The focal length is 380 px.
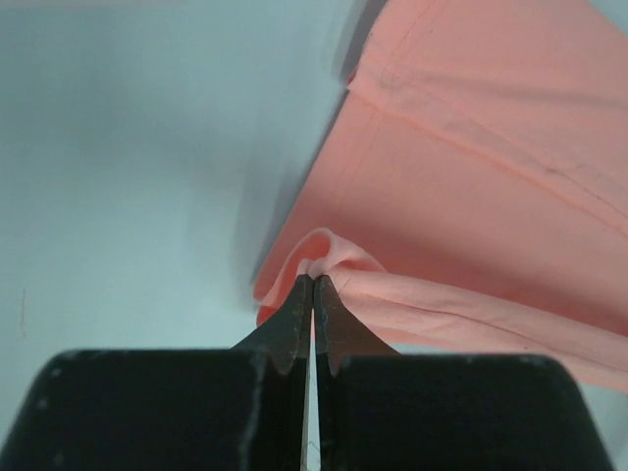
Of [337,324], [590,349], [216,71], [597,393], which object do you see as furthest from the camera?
[597,393]

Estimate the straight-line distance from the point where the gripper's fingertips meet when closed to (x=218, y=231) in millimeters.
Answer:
71

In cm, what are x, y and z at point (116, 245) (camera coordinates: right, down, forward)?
(-9.6, 0.3, 18.2)

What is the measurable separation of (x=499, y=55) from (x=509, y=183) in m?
0.080

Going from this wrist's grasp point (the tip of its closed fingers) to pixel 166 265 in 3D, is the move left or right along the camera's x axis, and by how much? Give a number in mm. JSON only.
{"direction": "left", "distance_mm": 75}

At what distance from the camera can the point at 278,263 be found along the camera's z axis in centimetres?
21.4

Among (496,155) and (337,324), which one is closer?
(337,324)

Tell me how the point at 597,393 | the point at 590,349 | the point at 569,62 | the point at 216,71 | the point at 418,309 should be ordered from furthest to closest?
the point at 597,393 → the point at 590,349 → the point at 569,62 → the point at 418,309 → the point at 216,71

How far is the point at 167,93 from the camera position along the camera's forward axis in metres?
0.168

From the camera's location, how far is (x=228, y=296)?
21.1 cm

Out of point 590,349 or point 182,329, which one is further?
point 590,349

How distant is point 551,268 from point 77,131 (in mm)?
323

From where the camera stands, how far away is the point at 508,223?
0.862 ft

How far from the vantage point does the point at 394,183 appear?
0.220 m

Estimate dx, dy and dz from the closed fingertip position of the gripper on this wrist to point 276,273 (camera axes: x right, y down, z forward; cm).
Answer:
(-2.1, 0.2, 6.6)

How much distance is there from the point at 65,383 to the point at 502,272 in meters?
0.292

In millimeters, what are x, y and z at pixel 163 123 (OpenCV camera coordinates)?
(-69, -52, 171)

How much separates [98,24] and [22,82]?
3.8 centimetres

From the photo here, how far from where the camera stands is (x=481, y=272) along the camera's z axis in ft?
0.887

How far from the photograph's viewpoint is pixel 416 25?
190 mm

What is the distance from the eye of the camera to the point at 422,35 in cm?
19.3

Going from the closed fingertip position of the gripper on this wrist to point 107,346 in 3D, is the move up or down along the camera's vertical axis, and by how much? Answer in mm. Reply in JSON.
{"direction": "down", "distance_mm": 39}

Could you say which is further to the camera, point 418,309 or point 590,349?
point 590,349

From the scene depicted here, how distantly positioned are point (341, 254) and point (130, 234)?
10.5cm

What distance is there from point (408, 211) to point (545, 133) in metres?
0.106

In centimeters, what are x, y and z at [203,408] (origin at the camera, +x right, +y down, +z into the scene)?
(-0.9, 1.4, 3.2)

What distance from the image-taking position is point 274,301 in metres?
0.211
